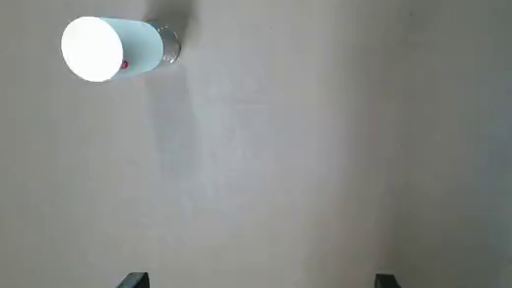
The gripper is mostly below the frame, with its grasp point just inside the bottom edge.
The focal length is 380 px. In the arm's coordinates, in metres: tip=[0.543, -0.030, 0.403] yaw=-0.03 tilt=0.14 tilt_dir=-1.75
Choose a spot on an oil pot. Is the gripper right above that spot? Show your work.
Oil pot: pixel (116, 49)
Where the gripper would land: (290, 115)
Gap right in the picture ≈ -0.158 m
Gap up in the picture ≈ 0.092 m
Picture right, in the arm's axes = (cos(yaw), sin(yaw)) = (cos(-0.03), sin(-0.03)) = (1.000, -0.030)
Picture up, in the arm's axes = (-sin(yaw), cos(yaw)) = (0.030, 1.000)
Move = gap right × picture right + gap up × picture up = -0.158 × (1.000, -0.030) + 0.092 × (0.030, 1.000) = (-0.155, 0.097) m
Goal = tip + move = (0.543, -0.030) + (-0.155, 0.097) = (0.388, 0.067) m
Length of the move = √((-0.155)² + 0.097²) = 0.183 m
Lined up (within 0.02 m)? 0.183 ≥ 0.02, so no
